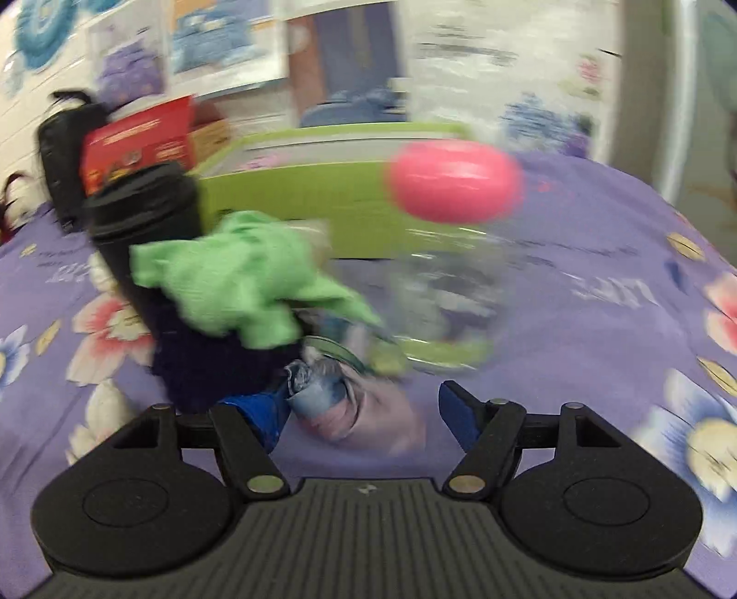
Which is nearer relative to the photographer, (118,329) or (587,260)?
(118,329)

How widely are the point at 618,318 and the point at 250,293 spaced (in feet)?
0.869

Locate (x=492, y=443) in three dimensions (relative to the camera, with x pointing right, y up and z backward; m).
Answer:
(0.028, -0.033, -0.070)

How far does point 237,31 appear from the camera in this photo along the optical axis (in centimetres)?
36.1

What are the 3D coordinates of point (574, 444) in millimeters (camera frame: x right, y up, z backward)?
(48, -34, -64)

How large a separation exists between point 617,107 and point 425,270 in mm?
520

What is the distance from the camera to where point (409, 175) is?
0.459ft

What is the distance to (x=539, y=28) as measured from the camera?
0.325 m

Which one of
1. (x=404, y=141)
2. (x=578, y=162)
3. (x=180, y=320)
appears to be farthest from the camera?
(x=578, y=162)

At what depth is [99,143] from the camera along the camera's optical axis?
1.201 feet

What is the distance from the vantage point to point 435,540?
0.043 metres

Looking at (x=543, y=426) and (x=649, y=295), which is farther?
(x=649, y=295)

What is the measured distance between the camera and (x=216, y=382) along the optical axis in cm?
15.8

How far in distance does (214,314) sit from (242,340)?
2.2 cm

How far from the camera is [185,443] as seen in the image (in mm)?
78

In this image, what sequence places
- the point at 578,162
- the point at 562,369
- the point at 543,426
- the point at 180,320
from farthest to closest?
the point at 578,162 > the point at 562,369 > the point at 180,320 > the point at 543,426

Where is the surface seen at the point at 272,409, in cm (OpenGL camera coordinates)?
(-3.2, -3.6, -10.7)

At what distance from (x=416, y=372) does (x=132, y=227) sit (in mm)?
186

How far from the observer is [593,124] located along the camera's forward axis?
399 mm

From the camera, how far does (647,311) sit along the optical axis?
0.225 metres

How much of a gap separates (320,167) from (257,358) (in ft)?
0.505

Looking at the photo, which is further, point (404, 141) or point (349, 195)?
point (404, 141)

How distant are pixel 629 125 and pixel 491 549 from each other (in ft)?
2.091
